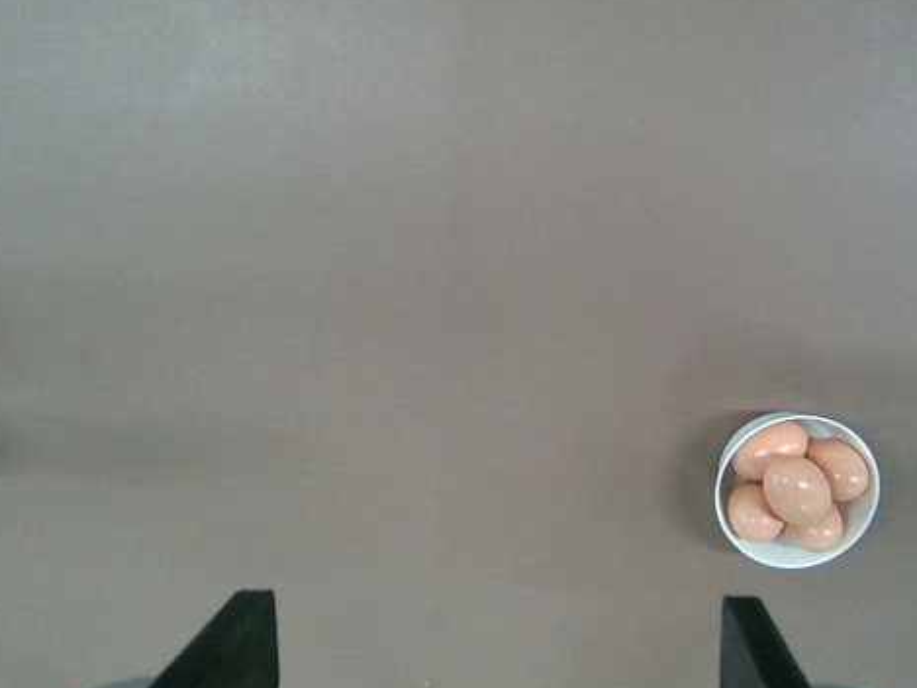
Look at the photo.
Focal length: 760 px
end effector lateral offset to the bowl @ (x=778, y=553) - right: 7 in
the orange-brown egg @ (x=753, y=518) left/right of gripper - right
the orange-brown egg @ (x=753, y=518) ahead of fingertips along the approach axis - 14 in
the bowl forward separation from the gripper tips along the tool axis - 15 in
